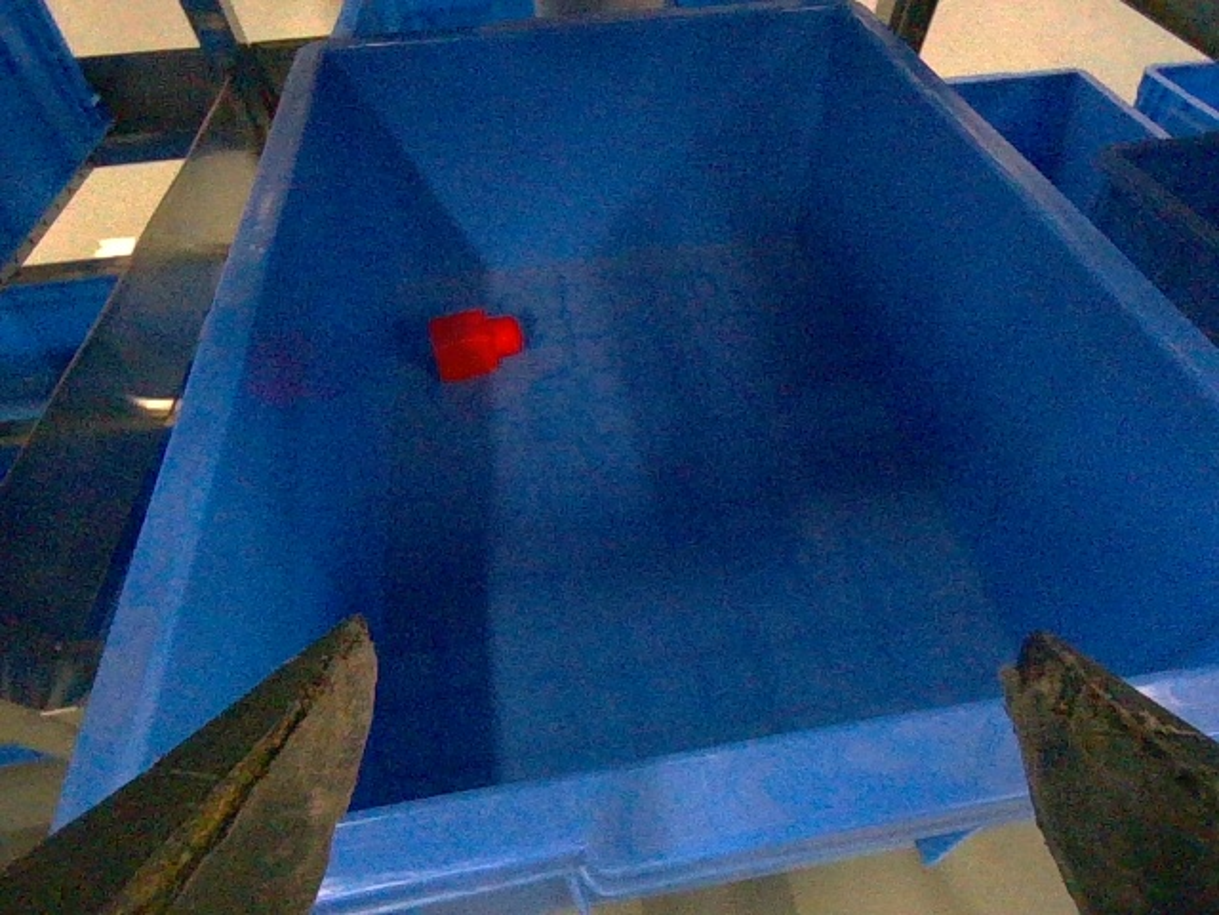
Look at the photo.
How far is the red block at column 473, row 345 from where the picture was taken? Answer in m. About 0.500 meters.
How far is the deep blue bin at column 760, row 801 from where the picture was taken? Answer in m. About 0.164 meters.
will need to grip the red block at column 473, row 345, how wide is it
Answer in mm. About 61 millimeters.
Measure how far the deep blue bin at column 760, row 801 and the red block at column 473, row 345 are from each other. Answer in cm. About 39.1 centimeters.
